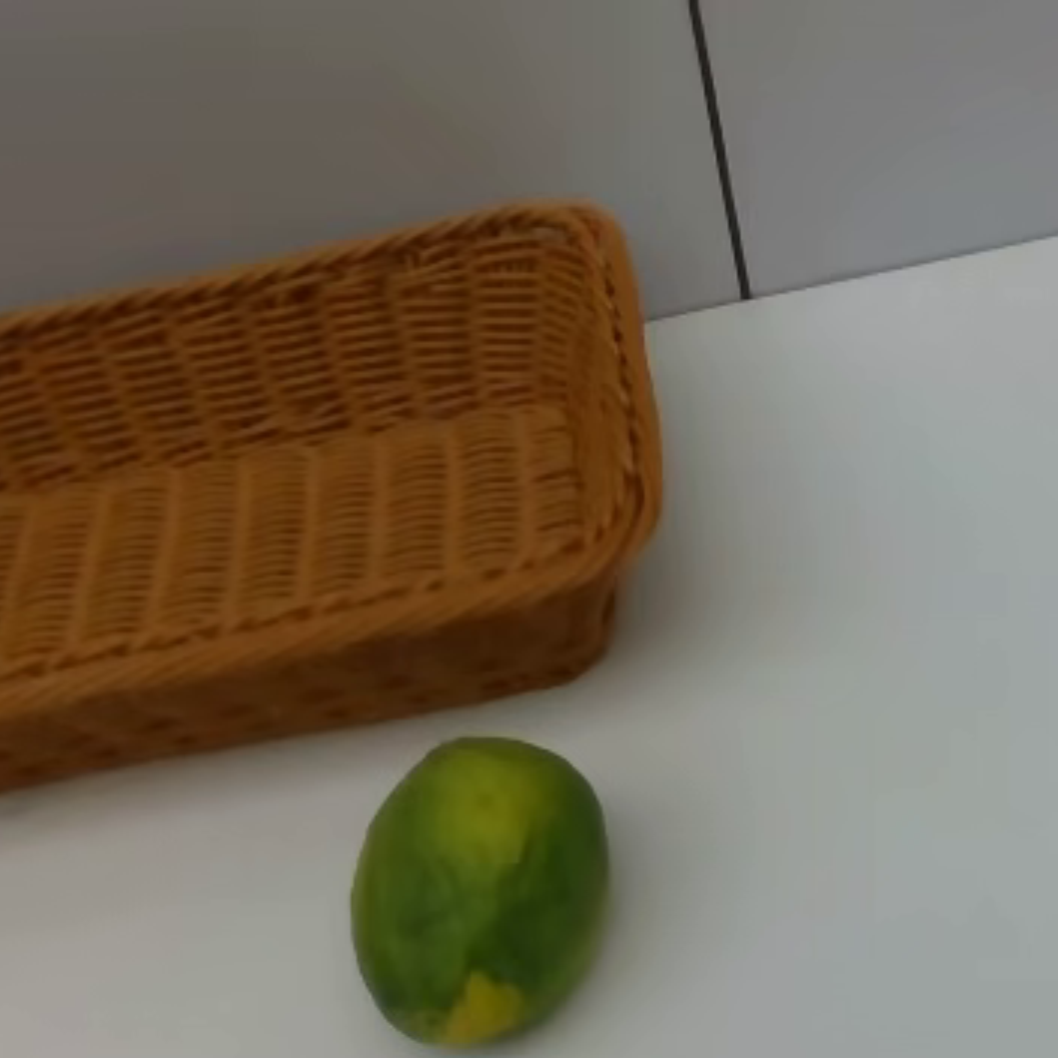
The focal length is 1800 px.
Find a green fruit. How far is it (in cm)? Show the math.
Pixel: (484, 888)
Endpoints: (481, 738), (481, 1044)
Span in the image = 1044 - 738 = 306 px
Physical span ~ 7.7 cm
Distance = focal length * physical span / span in the image = 1800 * 7.7 / 306 = 45.3 cm
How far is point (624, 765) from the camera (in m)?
0.53
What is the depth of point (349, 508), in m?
0.63
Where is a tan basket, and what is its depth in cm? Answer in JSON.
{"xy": [223, 684], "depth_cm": 52.1}
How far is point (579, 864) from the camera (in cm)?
45.7
